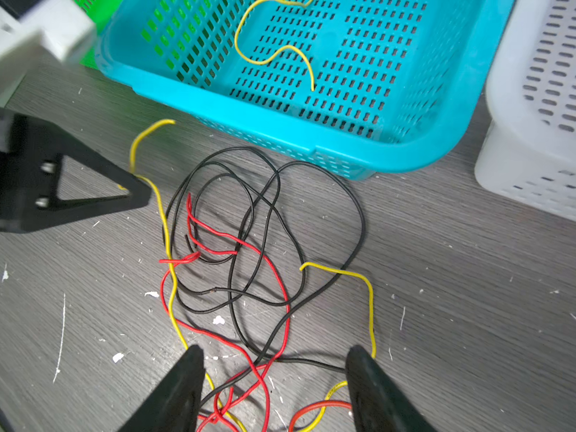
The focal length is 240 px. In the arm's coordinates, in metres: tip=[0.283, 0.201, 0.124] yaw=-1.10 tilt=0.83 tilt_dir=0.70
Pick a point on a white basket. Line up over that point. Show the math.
White basket: at (559, 150)
Where the gripper would land: (313, 332)
Offset right in the image ≈ 0.116 m
Offset up in the image ≈ 0.074 m
Image right, in the arm's axes = (cos(yaw), sin(yaw)) = (cos(-1.10), sin(-1.10)) = (0.454, -0.891)
Image up, in the arm's axes = (-sin(yaw), cos(yaw)) = (0.891, 0.454)
Move = offset right × image right + offset up × image up = 0.116 × (0.454, -0.891) + 0.074 × (0.891, 0.454) = (0.119, -0.070) m
Goal = tip + move = (0.283, 0.201) + (0.119, -0.070) = (0.402, 0.131) m
Length of the move = √(0.119² + (-0.070)²) = 0.138 m
Lined up already (within 0.02 m)? 0.138 ≥ 0.02, so no
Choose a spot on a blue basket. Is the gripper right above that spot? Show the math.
Blue basket: at (401, 57)
Where the gripper would land: (313, 332)
Offset right in the image ≈ 0.098 m
Offset up in the image ≈ 0.235 m
Image right, in the arm's axes = (cos(yaw), sin(yaw)) = (cos(-1.10), sin(-1.10)) = (0.454, -0.891)
Image up, in the arm's axes = (-sin(yaw), cos(yaw)) = (0.891, 0.454)
Move = offset right × image right + offset up × image up = 0.098 × (0.454, -0.891) + 0.235 × (0.891, 0.454) = (0.254, 0.019) m
Goal = tip + move = (0.283, 0.201) + (0.254, 0.019) = (0.537, 0.220) m
Length of the move = √(0.254² + 0.019²) = 0.255 m
Lined up (within 0.02 m)? 0.255 ≥ 0.02, so no
